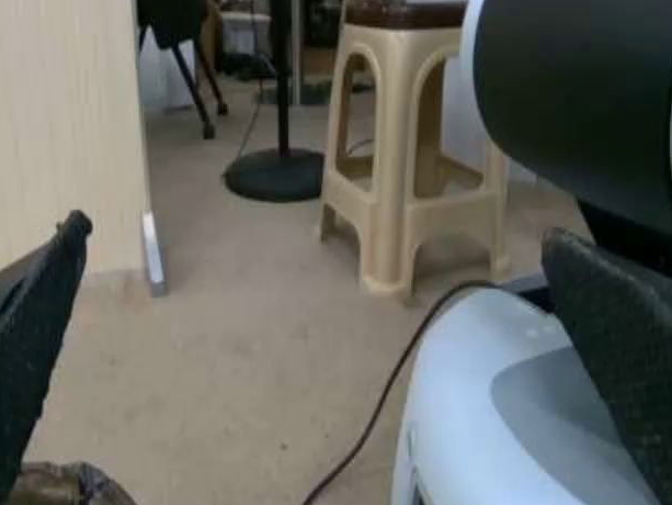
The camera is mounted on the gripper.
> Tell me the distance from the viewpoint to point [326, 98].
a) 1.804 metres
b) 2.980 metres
b)
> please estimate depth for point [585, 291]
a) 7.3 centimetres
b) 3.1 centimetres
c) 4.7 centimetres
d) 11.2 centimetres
d)
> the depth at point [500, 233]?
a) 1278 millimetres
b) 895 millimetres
a)
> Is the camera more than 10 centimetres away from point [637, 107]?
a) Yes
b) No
a)
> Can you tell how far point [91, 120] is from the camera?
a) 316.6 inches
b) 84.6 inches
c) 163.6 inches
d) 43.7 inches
d)
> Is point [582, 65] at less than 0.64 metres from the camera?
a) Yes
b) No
a)
